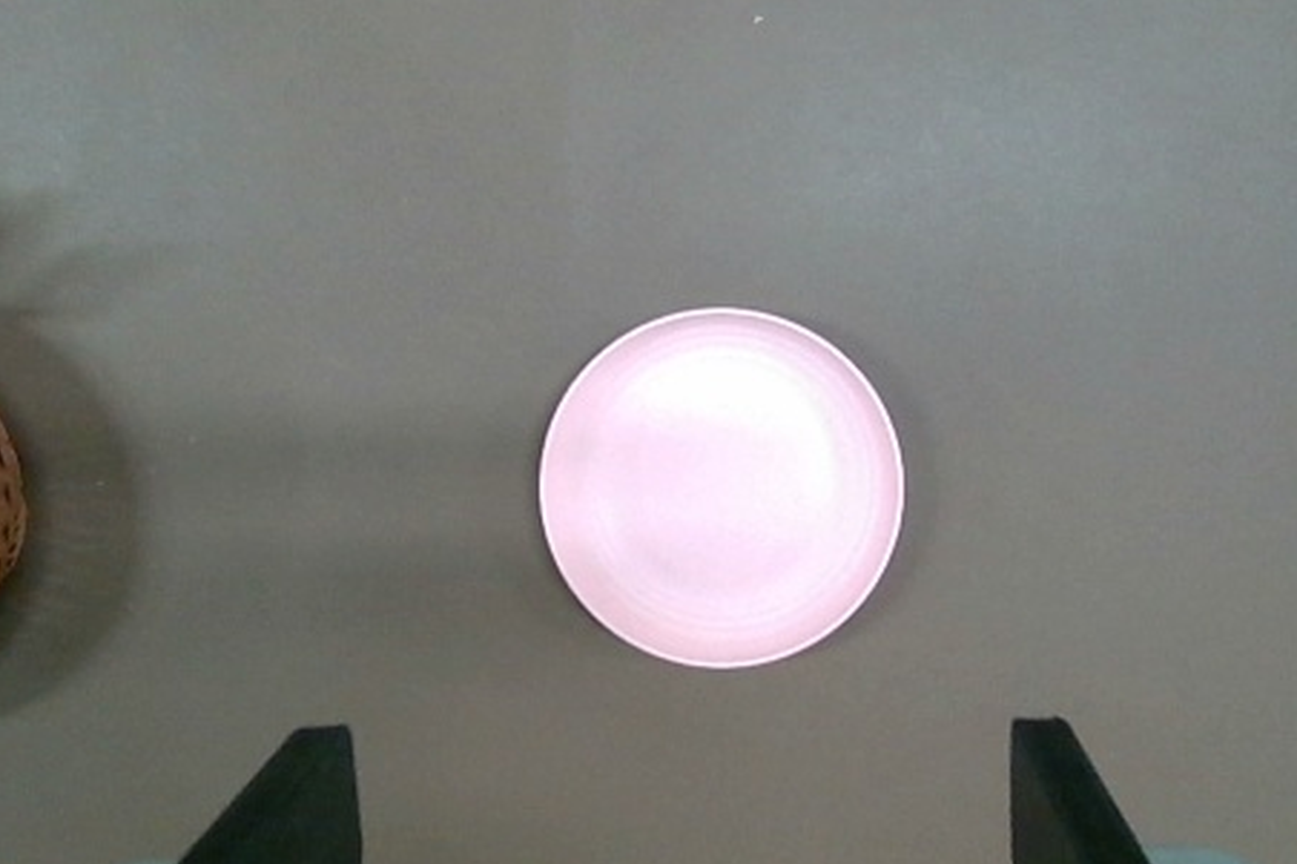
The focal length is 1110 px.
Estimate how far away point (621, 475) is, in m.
0.616
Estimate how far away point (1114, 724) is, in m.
0.630
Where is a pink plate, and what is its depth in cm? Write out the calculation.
Pixel: (724, 472)
Edge pixels: (540, 489), (902, 489)
Apparent span = 902 - 540 = 362 px
True span ≈ 19.6 cm
Distance from the camera = focal length * true span / apparent span = 1110 * 19.6 / 362 = 60.1 cm
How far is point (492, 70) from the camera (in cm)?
61.1
